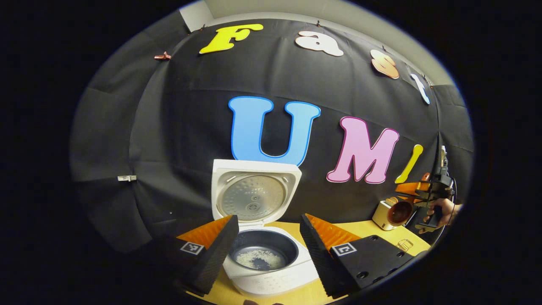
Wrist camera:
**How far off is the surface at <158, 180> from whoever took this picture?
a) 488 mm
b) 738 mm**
a

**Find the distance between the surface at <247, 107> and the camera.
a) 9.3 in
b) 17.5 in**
b

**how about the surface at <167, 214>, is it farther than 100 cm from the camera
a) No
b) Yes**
a

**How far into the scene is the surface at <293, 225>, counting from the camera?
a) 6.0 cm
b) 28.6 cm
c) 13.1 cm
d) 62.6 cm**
d

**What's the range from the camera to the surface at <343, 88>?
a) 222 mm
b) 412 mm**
b

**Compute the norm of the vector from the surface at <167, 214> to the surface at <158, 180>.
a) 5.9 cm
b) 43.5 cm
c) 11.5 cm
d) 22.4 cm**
d

